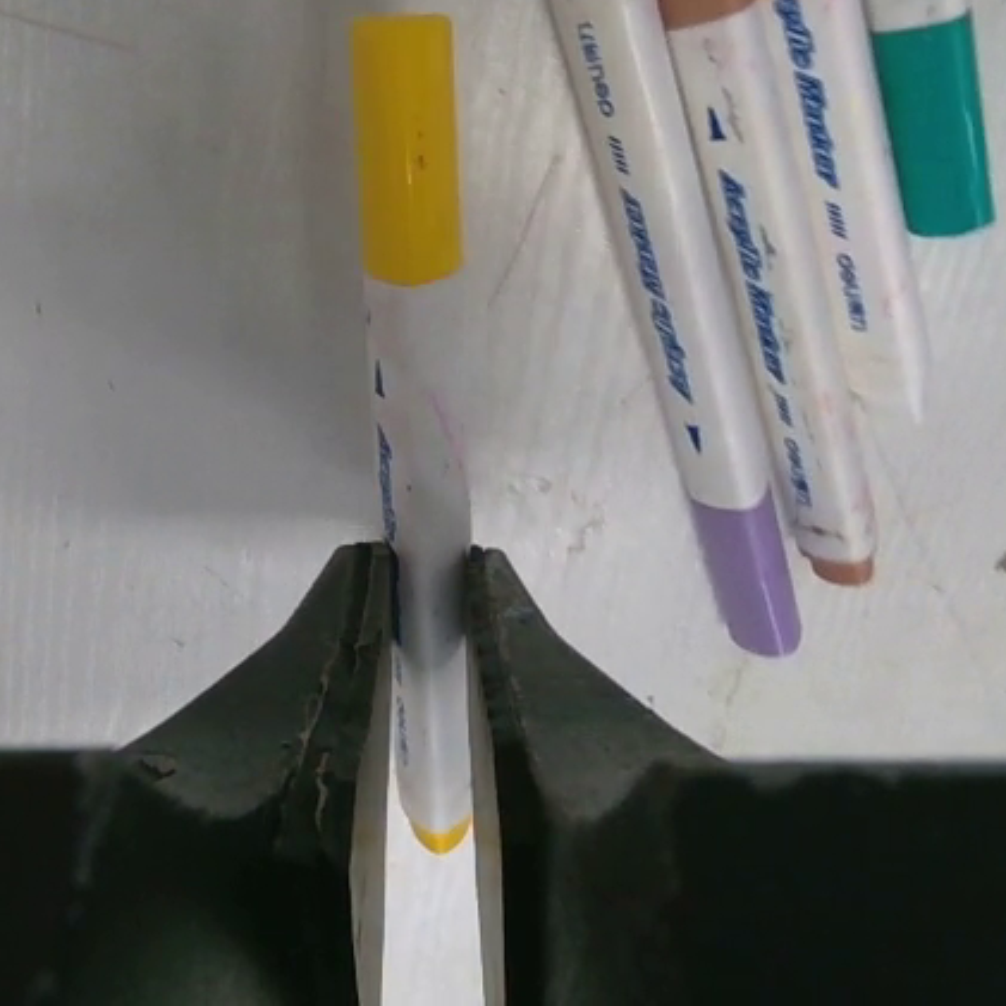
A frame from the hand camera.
Say the depth of the purple marker seen at (610,37). (Unit: cm) Tell me briefly.
Answer: Somewhere near 13.5cm.
How wide is the yellow-capped marker seen at (405,111) from the gripper's point of view, in cm? Tell me briefly.
Answer: 1.1cm, roughly.
What's the biggest dimension of the yellow-capped marker seen at (405,111), in cm? Tell me briefly.
Answer: Roughly 3.0cm at its longest.
Please compute the straight-line distance between the purple marker seen at (610,37) and the green marker seen at (933,8). (Unit: cm) Tell me briefly.
Answer: 4.3cm or so.
Give me the depth of the yellow-capped marker seen at (405,111). (Unit: cm) Tell me briefly.
Answer: About 11.9cm.
